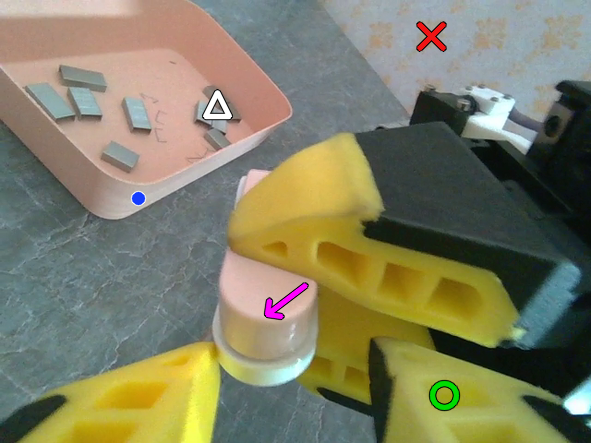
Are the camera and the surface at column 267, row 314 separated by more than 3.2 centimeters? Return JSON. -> {"value": true}
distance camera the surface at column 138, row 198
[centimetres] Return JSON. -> {"value_cm": 18.7}
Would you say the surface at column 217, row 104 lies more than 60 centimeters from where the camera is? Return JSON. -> {"value": false}
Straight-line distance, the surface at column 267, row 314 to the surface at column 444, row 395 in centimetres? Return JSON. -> {"value_cm": 3.8}
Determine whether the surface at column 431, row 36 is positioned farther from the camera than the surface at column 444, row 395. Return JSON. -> {"value": true}
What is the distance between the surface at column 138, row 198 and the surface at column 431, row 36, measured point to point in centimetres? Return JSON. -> {"value_cm": 62.8}
